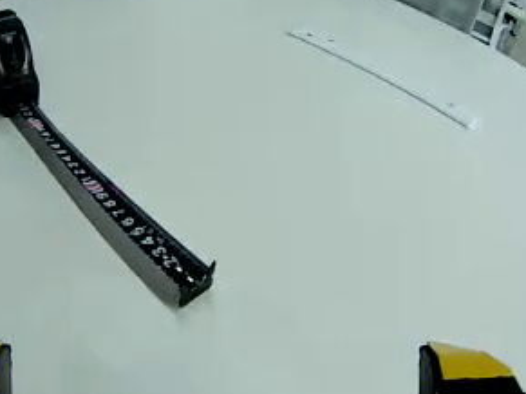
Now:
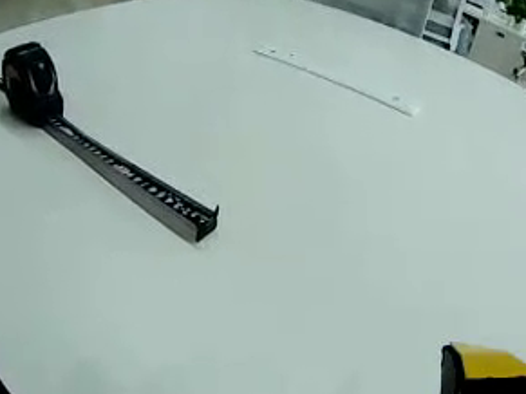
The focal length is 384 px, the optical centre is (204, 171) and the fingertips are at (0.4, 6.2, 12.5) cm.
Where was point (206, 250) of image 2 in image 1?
[192, 319]
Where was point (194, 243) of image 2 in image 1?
[177, 309]
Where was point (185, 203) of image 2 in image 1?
[170, 248]
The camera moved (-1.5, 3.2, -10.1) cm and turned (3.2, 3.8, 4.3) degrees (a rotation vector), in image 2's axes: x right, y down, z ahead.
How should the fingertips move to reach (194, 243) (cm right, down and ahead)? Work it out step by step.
Match in image 1: (177, 309)
Lens distortion: small
Corrected for the turn = (177, 309) rotated by (-3.2, -3.8, -4.3) degrees = (162, 337)
Shift in y = 337 - 243 = 94 px
Pixels from centre = 337 - 171 = 166 px
Depth = (focal length × move down - pixels from centre × move ahead) / shift = (384 × 3.2 - 166 × (-10.1)) / 94 = (1228.8 - (-1676.6)) / 94 = 2905.4 / 94 = 30.9 cm
Right of the camera = (x - centre x) × depth / focal length = (194 - 204) × 30.9 / 384 = -0.8 cm
Down from the camera = (y - centre y) × depth / focal length = (243 - 171) × 30.9 / 384 = 5.8 cm
Offset = (right, down, depth) - fingertips = (-0.8, 5.8, 30.9) - (0.4, 6.2, 12.5) = (-1.2, -0.4, 18.4) cm
Would the fingertips close on that exact spot? no
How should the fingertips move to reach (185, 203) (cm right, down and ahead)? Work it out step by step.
Match in image 1: (170, 248)
Lens distortion: small
Corrected for the turn = (170, 248) rotated by (-3.2, -3.8, -4.3) degrees = (150, 275)
Shift in y = 275 - 203 = 72 px
Pixels from centre = 275 - 171 = 104 px
Depth = (focal length × move down - pixels from centre × move ahead) / shift = (384 × 3.2 - 104 × (-10.1)) / 72 = (1228.8 - (-1050.4)) / 72 = 2279.2 / 72 = 31.7 cm
Right of the camera = (x - centre x) × depth / focal length = (185 - 204) × 31.7 / 384 = -1.6 cm
Down from the camera = (y - centre y) × depth / focal length = (203 - 171) × 31.7 / 384 = 2.6 cm
Offset = (right, down, depth) - fingertips = (-1.6, 2.6, 31.7) - (0.4, 6.2, 12.5) = (-2.0, -3.6, 19.2) cm
Would the fingertips close on that exact spot? no
